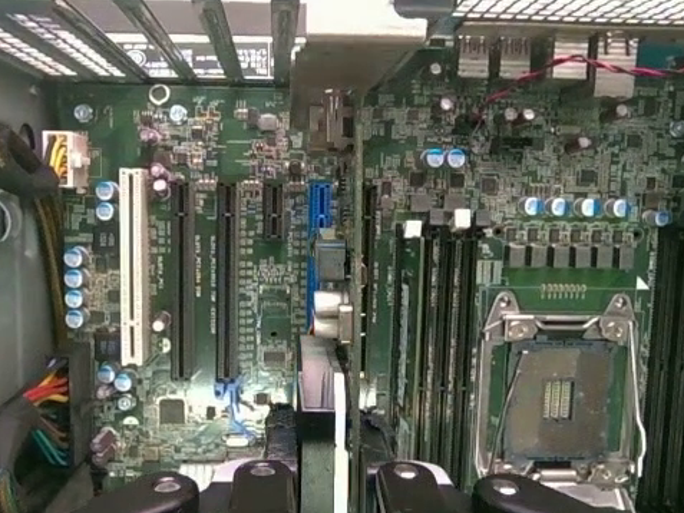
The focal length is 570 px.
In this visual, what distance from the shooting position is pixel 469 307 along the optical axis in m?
0.27

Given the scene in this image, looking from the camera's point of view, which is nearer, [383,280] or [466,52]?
[466,52]

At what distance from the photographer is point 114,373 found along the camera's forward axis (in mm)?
248

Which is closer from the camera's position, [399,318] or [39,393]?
[39,393]

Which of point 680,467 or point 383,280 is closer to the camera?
point 383,280

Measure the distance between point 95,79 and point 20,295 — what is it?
9.6cm

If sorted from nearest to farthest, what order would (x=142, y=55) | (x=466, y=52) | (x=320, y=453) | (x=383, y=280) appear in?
(x=320, y=453) → (x=142, y=55) → (x=466, y=52) → (x=383, y=280)

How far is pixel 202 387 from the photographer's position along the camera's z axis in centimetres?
25.8

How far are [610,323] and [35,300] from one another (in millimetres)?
260

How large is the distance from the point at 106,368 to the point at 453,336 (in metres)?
0.16

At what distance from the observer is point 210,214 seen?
0.825 ft

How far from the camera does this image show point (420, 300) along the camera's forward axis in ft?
0.86

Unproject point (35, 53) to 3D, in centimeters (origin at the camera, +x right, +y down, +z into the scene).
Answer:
(-10.8, -7.2, 18.9)

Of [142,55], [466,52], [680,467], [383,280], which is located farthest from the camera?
[680,467]

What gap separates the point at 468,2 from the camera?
201 mm

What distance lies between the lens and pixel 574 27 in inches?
8.86

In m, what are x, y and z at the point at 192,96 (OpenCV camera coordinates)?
(-0.066, -0.071, 0.246)

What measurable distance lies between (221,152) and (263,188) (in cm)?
2.5

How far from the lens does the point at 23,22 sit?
0.508 ft

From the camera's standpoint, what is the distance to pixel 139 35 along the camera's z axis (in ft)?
0.57

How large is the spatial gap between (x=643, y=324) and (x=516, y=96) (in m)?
0.12

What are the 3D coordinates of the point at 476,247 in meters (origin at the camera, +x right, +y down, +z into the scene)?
(0.060, -0.004, 0.260)

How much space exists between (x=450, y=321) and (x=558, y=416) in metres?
0.07
